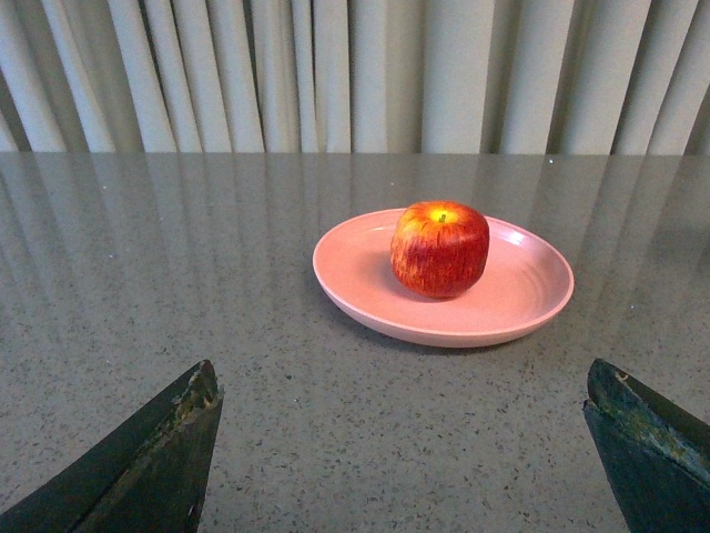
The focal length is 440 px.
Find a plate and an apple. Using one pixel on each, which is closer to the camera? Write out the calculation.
Plate: at (524, 288), depth ≈ 34.3 cm
Apple: at (439, 244), depth ≈ 29.4 cm
Depths: 29.4 < 34.3
Closer: apple
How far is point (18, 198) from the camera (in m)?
0.541
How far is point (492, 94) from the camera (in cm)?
69.8
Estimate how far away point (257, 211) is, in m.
0.502
